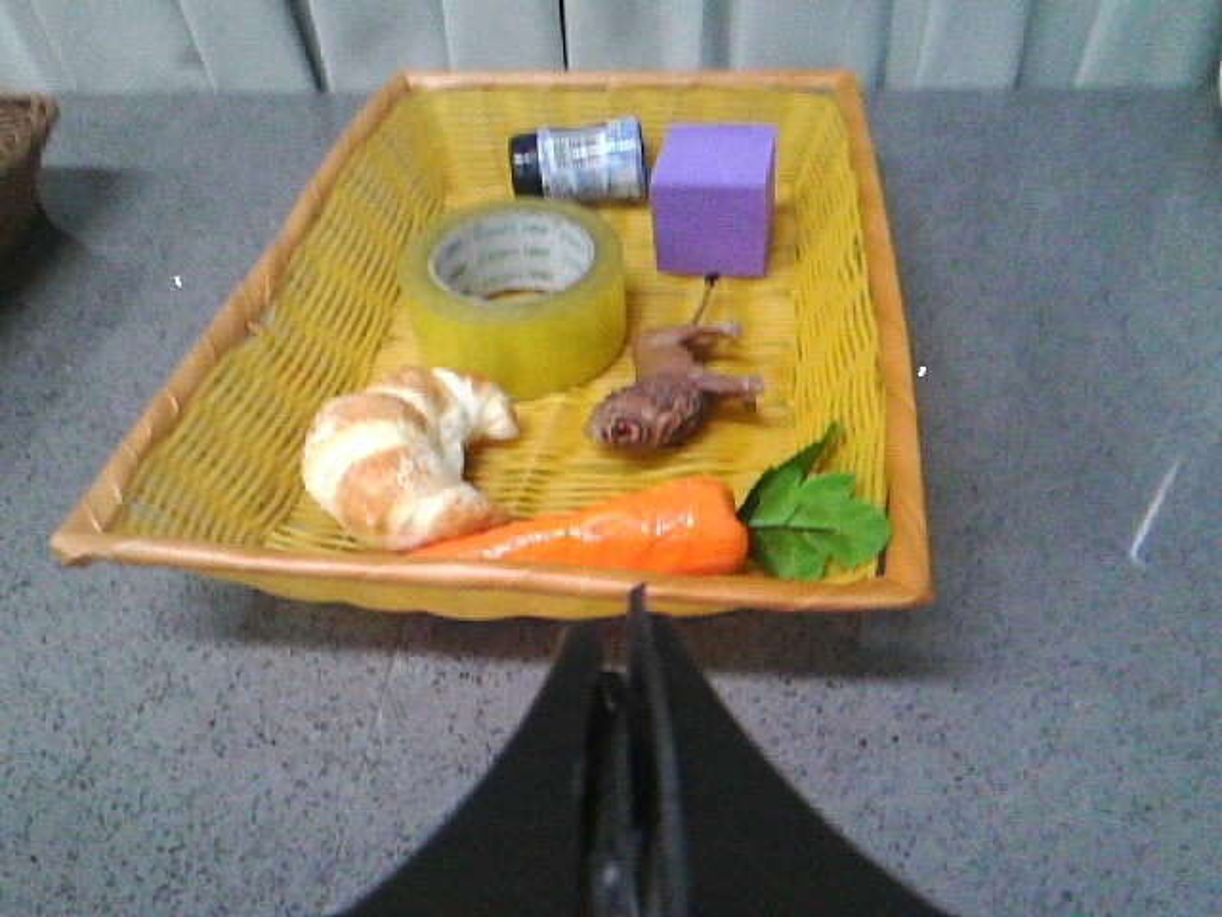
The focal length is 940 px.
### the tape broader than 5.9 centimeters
Yes

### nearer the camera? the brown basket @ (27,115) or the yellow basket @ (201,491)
The yellow basket

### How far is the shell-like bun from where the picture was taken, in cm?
36.1 centimeters

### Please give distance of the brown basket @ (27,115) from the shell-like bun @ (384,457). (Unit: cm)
38.3 centimeters

